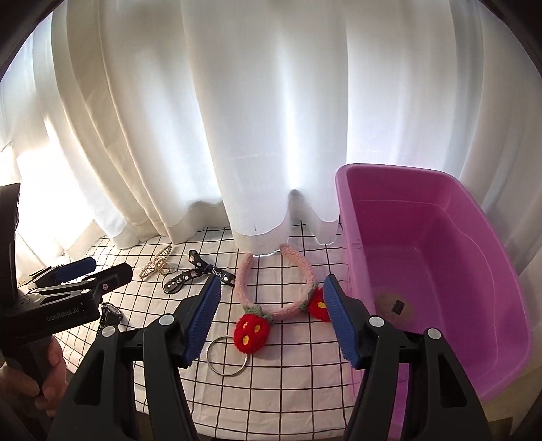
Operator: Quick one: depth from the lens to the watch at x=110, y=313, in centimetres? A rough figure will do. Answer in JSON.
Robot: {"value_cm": 31}
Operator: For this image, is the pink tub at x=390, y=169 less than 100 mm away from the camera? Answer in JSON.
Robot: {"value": false}
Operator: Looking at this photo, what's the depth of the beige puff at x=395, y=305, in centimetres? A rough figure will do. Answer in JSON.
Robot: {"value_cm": 29}
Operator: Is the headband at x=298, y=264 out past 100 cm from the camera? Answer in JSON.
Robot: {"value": false}
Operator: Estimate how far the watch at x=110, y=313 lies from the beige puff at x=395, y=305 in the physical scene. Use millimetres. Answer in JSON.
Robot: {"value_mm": 539}
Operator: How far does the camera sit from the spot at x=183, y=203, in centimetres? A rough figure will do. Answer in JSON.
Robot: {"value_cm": 44}
